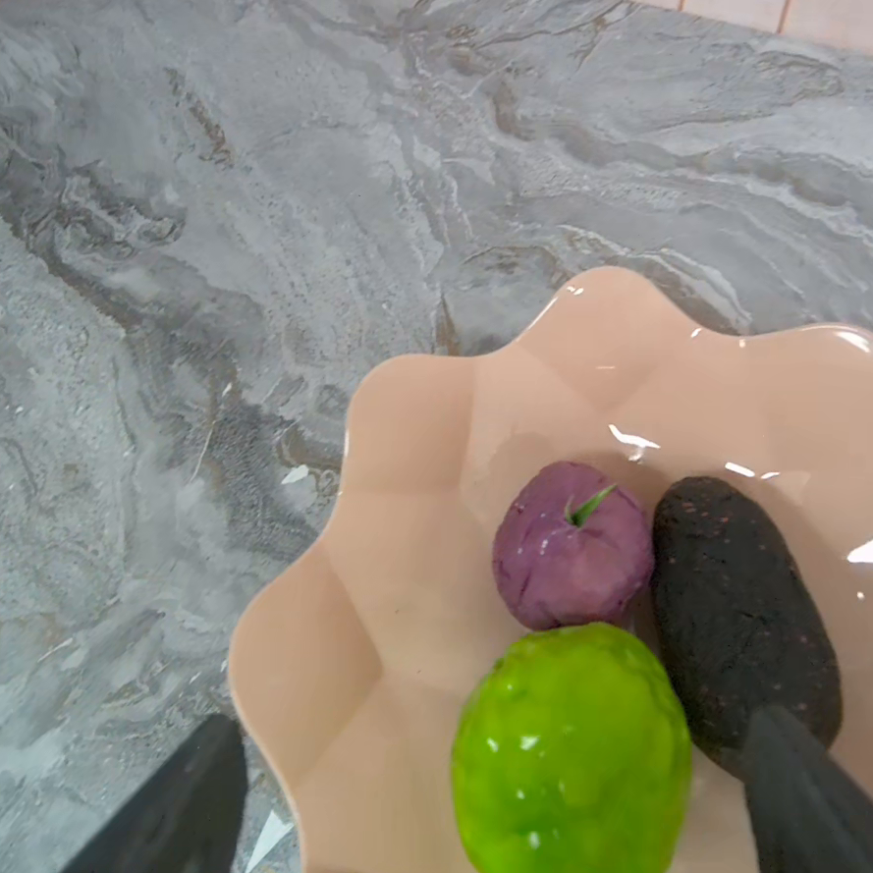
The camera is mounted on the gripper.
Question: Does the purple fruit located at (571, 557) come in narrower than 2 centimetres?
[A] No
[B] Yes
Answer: [A] No

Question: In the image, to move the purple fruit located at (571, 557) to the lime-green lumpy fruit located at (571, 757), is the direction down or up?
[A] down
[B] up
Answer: [A] down

